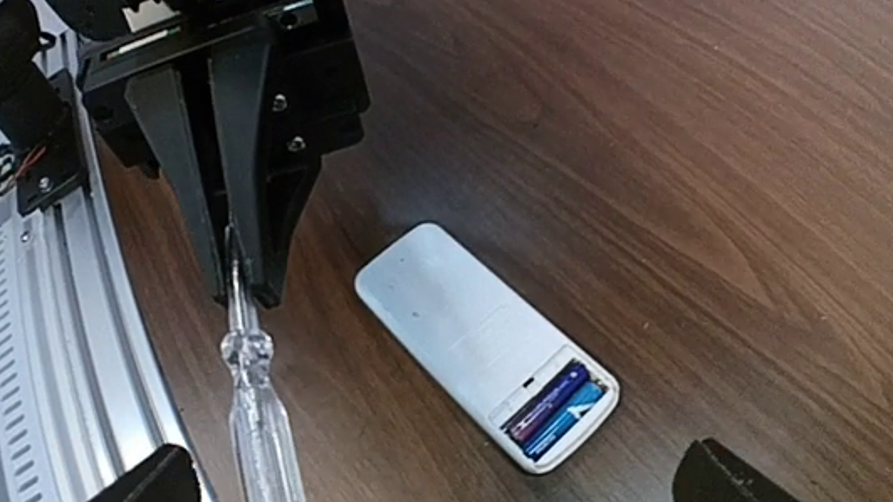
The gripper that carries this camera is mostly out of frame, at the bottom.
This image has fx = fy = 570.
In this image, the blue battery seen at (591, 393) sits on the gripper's right.
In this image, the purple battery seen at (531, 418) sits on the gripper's right.
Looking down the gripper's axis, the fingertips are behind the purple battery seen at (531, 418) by 10 centimetres.
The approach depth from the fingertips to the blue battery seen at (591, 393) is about 11 centimetres.
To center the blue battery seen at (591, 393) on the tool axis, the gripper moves 7 centimetres to the right and 8 centimetres down.
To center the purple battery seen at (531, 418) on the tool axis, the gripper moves 4 centimetres to the right and 9 centimetres down.
